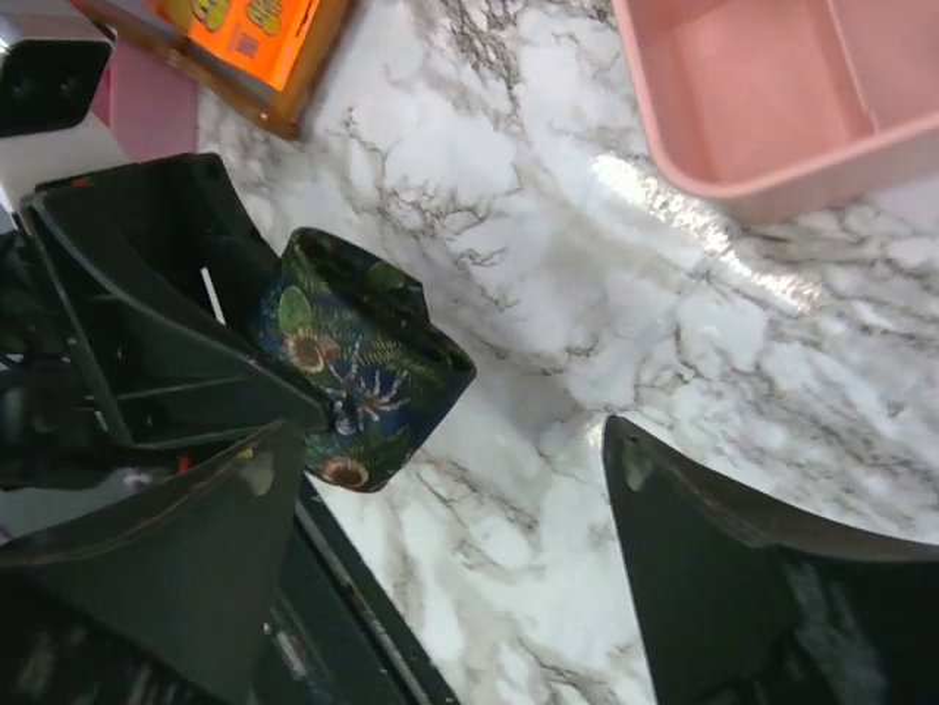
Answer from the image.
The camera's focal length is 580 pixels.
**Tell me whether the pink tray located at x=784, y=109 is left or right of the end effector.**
right

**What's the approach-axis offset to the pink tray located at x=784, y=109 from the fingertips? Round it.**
16 centimeters

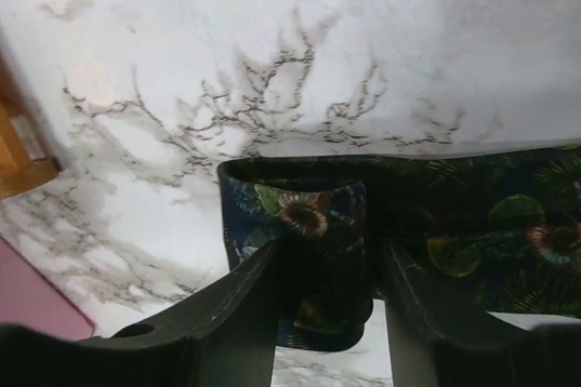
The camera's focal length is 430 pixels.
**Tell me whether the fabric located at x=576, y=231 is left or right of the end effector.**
right

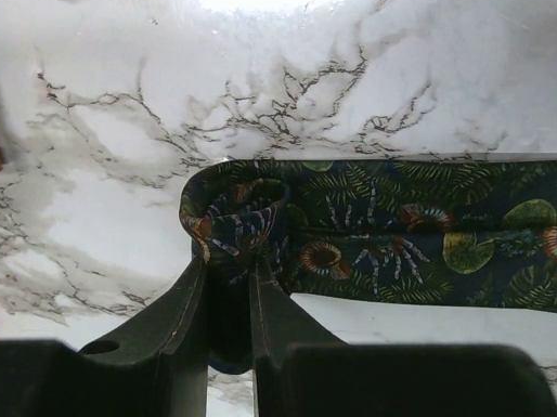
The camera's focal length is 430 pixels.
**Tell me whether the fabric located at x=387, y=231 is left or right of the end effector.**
right

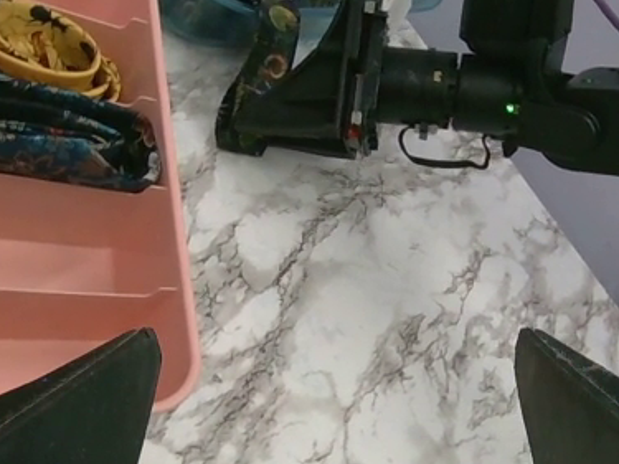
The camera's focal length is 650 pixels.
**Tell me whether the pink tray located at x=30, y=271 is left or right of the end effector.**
left

